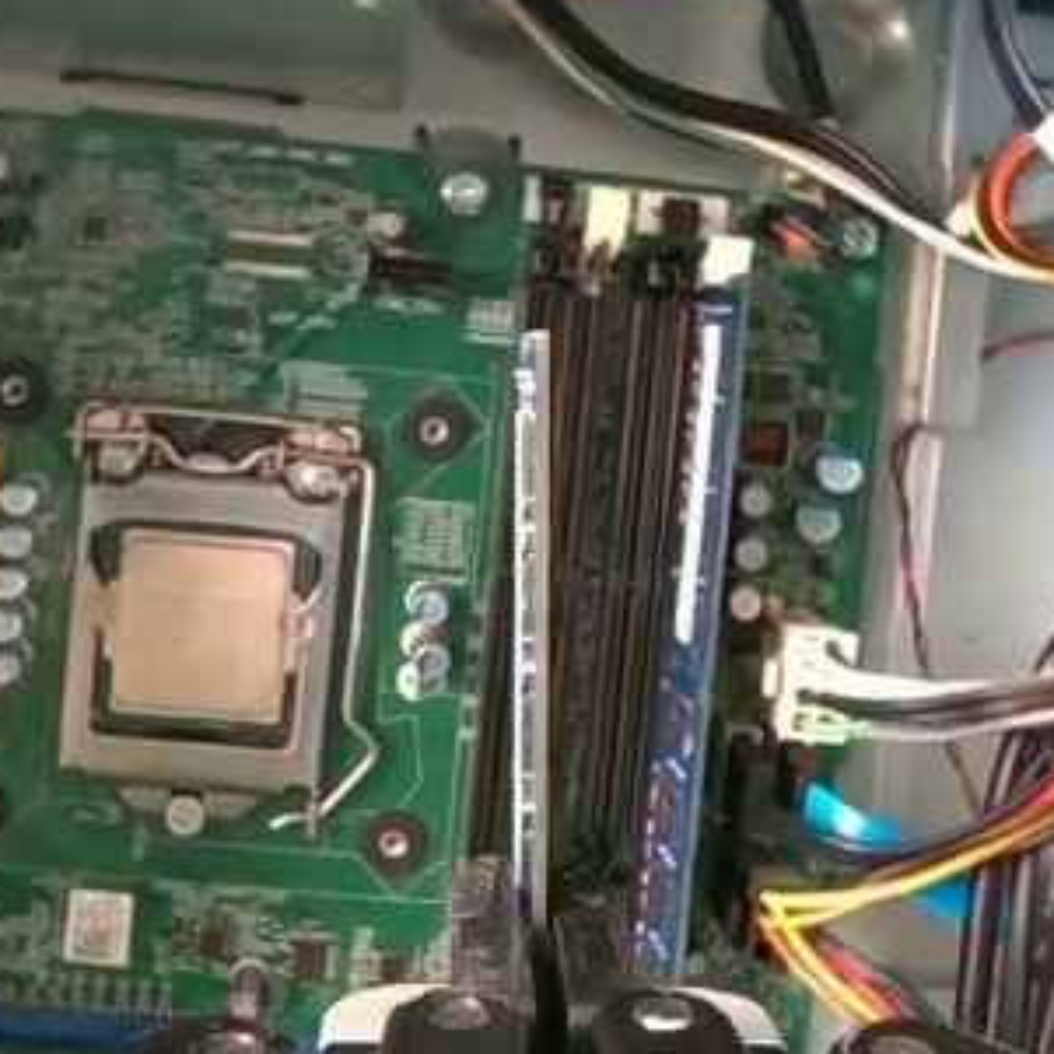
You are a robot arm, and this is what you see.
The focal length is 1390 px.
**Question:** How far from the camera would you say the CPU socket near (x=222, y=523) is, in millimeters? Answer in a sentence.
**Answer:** The camera sees the CPU socket near (x=222, y=523) at a depth of 245 mm.

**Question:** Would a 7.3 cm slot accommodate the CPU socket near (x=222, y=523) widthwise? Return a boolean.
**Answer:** True

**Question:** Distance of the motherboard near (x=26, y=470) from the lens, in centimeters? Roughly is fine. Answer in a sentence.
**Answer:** Measured from the camera, the motherboard near (x=26, y=470) is 25 cm away.

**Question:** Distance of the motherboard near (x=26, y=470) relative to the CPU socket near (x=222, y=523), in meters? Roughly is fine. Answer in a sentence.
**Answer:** In the real scene, the CPU socket near (x=222, y=523) and the motherboard near (x=26, y=470) are separated by 0.04 m, point to point.

